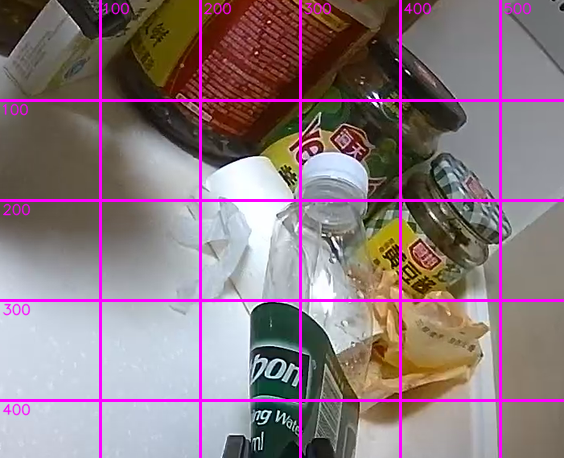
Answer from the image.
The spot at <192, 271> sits 265mm from the camera.
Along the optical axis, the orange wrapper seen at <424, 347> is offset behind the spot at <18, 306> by 73mm.
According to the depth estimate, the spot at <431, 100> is 285mm from the camera.
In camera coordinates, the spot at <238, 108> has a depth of 321mm.
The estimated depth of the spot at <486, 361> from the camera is 287mm.
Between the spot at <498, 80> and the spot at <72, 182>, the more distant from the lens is the spot at <498, 80>.
